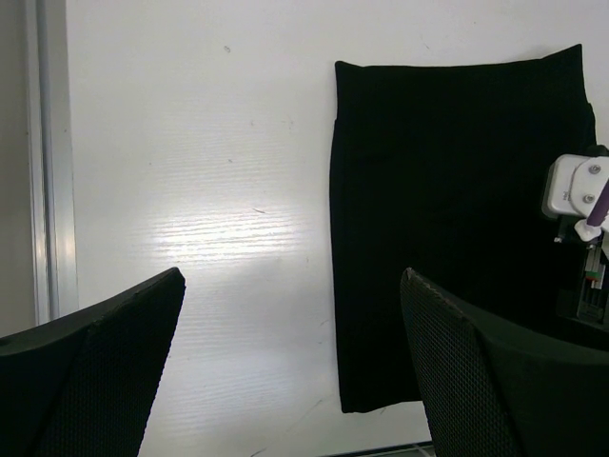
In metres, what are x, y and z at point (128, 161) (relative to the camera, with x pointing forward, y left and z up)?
(0.361, 0.170, 0.069)

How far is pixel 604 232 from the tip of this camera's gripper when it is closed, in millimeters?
220

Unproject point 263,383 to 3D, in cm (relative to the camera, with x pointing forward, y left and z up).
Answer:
(36.0, 4.0, -14.6)

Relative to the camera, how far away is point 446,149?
1.289 feet

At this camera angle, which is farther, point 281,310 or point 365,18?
point 365,18

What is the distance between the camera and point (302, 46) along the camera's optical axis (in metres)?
0.387

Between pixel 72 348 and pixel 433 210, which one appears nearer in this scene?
pixel 72 348

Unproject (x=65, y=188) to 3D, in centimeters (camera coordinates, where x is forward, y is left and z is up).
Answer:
(35.3, 22.8, 4.1)

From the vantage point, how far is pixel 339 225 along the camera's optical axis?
37.7 cm

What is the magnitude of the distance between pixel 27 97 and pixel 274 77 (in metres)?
0.240

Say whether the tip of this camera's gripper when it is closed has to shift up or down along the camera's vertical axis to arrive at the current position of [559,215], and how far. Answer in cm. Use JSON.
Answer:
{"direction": "up", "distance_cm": 2.8}

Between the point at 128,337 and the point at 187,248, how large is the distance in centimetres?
26.7

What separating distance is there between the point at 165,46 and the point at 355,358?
1.197 ft

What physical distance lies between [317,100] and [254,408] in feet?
1.027

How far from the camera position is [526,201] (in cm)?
39.6

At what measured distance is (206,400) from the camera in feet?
1.157

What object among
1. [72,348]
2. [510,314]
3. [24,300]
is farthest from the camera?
[510,314]

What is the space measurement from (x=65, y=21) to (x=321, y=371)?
0.427 meters

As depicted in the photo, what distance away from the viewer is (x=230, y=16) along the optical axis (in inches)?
15.01

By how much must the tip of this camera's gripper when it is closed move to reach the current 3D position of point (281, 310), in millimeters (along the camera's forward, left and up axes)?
(217, 17, -60)

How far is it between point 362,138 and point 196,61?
0.185 meters

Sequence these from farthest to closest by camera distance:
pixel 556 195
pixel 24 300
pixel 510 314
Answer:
pixel 510 314 → pixel 24 300 → pixel 556 195

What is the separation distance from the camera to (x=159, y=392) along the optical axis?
34.8 centimetres

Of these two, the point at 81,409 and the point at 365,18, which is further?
the point at 365,18

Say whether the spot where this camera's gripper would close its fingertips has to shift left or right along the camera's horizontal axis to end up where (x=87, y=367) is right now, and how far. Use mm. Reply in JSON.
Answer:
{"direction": "left", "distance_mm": 43}

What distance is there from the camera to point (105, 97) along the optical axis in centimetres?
36.2

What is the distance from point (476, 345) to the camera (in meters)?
0.081
